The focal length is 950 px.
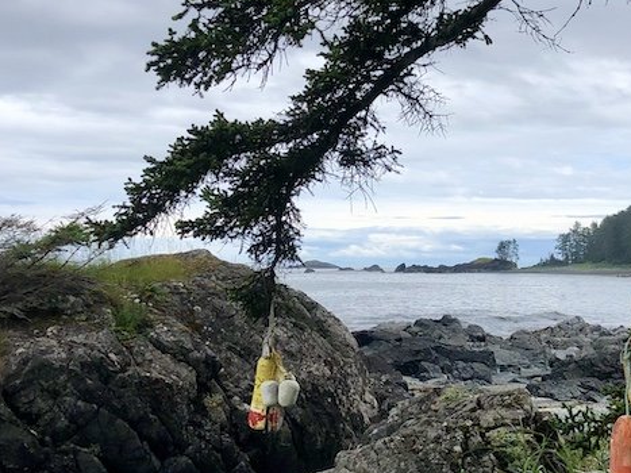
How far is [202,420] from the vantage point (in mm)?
11344

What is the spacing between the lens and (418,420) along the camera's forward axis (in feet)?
24.3

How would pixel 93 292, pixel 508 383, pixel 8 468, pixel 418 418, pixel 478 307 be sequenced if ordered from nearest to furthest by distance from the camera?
pixel 418 418
pixel 8 468
pixel 93 292
pixel 508 383
pixel 478 307

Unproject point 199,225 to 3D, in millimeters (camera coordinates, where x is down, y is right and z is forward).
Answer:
(-68, -706, 5960)

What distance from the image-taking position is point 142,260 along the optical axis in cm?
1406

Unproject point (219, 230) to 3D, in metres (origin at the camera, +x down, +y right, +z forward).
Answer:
(-0.04, -0.59, 6.08)

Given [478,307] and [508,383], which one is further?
[478,307]

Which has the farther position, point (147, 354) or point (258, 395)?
point (147, 354)

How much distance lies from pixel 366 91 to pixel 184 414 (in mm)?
6048

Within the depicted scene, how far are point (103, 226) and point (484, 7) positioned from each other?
9.06 ft

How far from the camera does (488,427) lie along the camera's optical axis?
708 cm

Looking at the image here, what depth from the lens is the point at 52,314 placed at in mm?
12156

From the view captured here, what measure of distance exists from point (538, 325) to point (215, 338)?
2820 cm

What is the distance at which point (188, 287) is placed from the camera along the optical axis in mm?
13240

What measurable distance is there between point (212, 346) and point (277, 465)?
1773 millimetres

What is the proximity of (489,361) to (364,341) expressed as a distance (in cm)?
356

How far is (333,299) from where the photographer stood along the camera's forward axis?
52820mm

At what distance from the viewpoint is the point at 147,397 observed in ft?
36.6

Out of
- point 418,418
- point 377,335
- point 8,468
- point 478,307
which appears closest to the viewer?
point 418,418

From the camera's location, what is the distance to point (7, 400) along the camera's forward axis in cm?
1085

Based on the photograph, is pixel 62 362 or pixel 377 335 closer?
pixel 62 362

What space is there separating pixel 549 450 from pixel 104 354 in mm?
6063

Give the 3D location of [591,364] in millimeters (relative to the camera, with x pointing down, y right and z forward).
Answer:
(3111, 6704, 22619)
